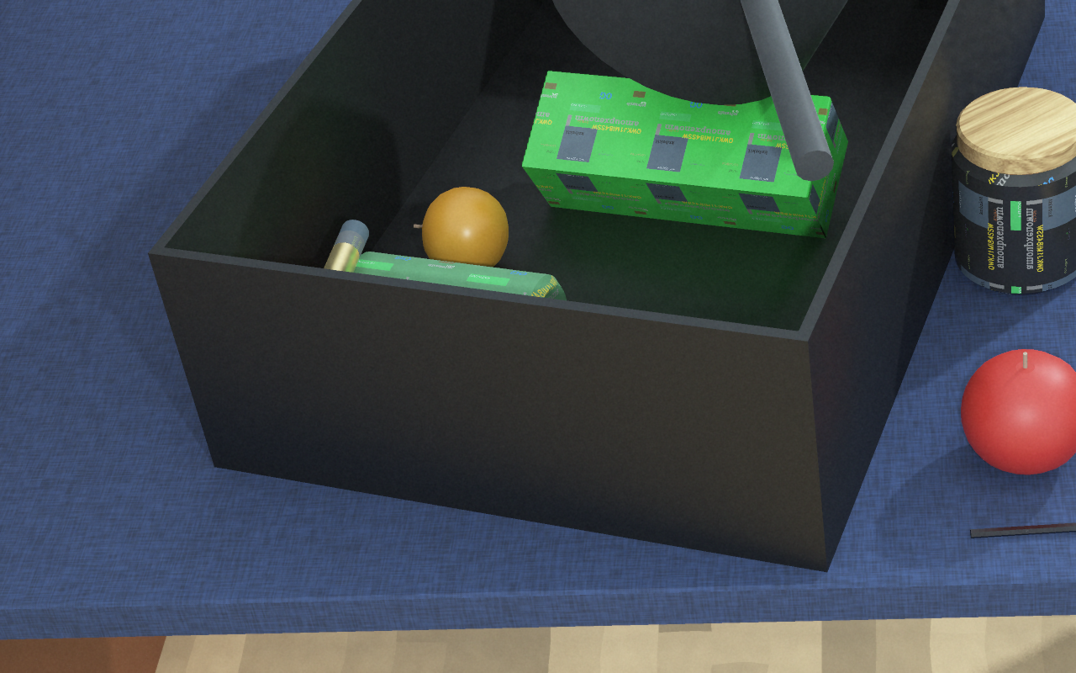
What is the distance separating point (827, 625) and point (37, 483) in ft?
3.354

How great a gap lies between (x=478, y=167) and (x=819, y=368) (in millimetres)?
497

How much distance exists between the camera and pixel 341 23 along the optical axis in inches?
58.58

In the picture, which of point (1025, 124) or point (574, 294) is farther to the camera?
point (574, 294)

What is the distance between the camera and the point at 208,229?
1.360m

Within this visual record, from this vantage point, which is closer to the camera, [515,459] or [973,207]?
[515,459]

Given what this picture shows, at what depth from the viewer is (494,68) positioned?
68.07 inches

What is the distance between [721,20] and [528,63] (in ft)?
1.187

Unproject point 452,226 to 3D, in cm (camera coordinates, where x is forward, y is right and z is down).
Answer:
(149.0, -5.7, -7.3)

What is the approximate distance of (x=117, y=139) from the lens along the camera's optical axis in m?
1.738

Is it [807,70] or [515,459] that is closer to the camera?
[515,459]

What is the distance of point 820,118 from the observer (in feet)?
4.816

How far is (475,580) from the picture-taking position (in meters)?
1.307

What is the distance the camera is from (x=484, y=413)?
4.244ft

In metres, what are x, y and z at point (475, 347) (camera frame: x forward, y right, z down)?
(1.262, -0.035, 0.006)

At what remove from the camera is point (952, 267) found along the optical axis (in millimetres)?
1470

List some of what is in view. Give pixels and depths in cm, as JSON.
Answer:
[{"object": "jar", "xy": [1015, 190], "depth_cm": 138.1}]

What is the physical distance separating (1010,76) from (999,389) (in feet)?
1.274
